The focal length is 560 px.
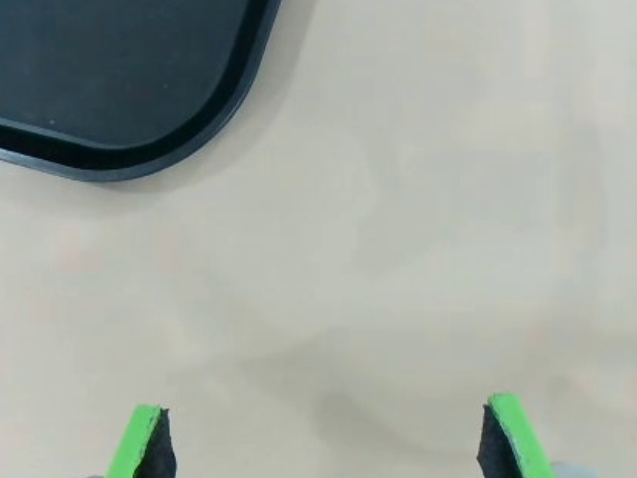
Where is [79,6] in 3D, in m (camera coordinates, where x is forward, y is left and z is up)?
(0.207, 0.101, 0.099)

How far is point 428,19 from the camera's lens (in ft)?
0.720

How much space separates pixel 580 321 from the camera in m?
0.220

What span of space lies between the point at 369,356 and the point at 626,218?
0.130 meters

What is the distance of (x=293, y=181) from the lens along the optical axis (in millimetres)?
214

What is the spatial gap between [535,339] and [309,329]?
95mm

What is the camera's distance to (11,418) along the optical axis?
0.670 ft

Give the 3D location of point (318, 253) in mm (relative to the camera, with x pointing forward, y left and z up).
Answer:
(214, 0, -6)

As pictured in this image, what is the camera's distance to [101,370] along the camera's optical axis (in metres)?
0.208

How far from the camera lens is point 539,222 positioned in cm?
22.0

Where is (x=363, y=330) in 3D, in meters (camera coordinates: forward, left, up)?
(0.214, -0.017, -0.036)

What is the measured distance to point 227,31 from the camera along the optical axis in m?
0.211

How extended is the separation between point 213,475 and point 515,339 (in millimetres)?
136

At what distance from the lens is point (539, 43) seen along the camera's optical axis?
0.729ft

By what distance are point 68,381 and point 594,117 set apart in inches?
9.86

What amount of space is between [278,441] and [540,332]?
11.7 cm

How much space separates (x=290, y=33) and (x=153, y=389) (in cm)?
15.2

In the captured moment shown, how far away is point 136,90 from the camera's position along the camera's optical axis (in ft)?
0.683
